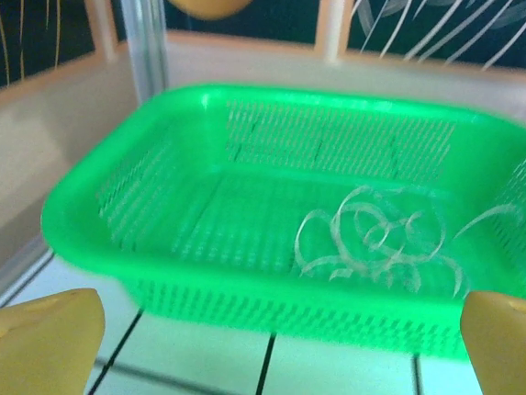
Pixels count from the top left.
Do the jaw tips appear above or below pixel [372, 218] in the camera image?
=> below
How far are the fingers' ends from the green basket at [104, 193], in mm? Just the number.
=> 207
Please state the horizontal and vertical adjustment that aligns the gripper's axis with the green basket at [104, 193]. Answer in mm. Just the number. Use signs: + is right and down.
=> -125, 53
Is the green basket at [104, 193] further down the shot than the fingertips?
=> no
